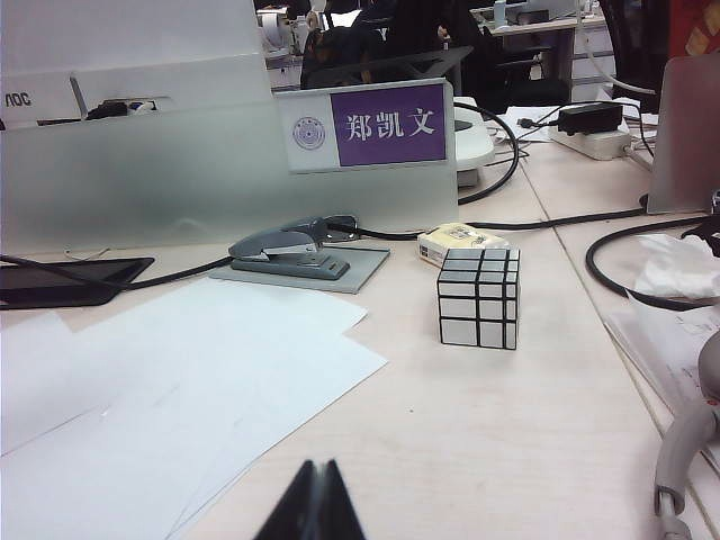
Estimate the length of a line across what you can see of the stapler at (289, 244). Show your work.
Actual span ≈ 5.5 cm
Edge pixels: (287, 275), (292, 223)
Span in the image = √((292 − 287)² + (275 − 223)²) = 52 px
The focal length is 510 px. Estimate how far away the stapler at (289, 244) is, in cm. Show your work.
Depth = focal length × actual span ÷ span in the image = 510 × 5.5 ÷ 52 = 53.9 cm
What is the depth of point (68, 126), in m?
0.612
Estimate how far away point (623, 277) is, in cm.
46.0
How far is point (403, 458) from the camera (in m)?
0.306
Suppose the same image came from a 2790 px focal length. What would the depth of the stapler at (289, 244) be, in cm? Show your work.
Depth = focal length × actual span ÷ span in the image = 2790 × 5.5 ÷ 52 = 295.1 cm
